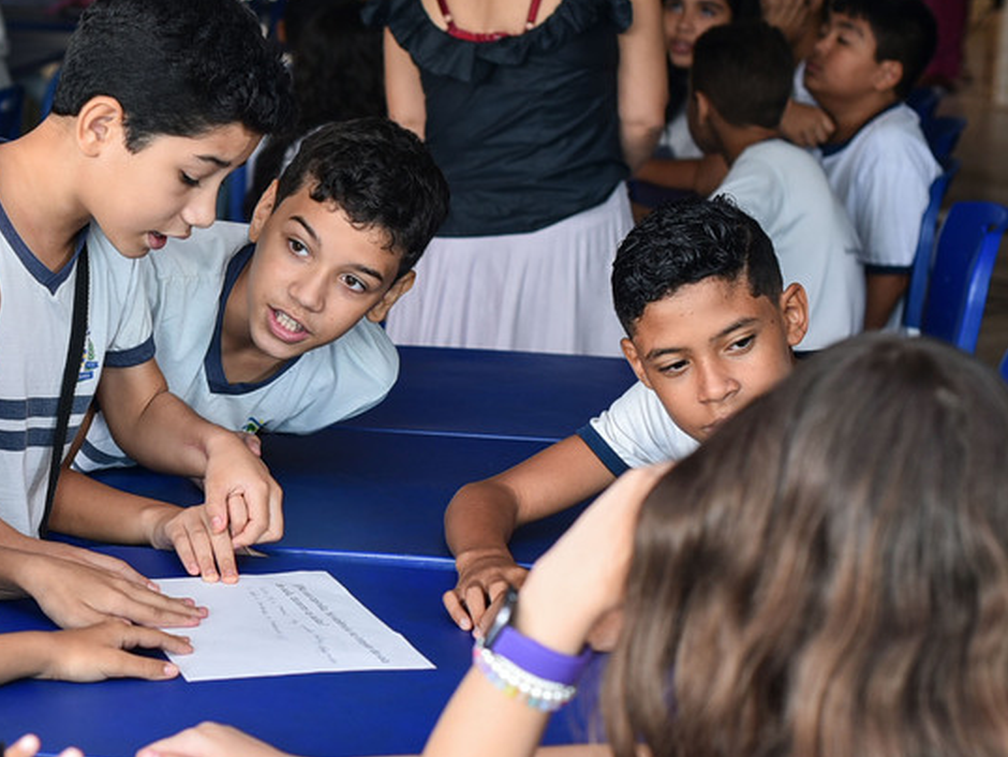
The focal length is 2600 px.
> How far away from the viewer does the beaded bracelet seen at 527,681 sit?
1.63 m.
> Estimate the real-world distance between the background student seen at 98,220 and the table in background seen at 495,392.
0.70 m.
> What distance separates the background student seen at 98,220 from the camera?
2.32 m.
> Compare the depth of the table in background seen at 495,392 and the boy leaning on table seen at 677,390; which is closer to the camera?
The boy leaning on table.
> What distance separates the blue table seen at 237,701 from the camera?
1.96 m.
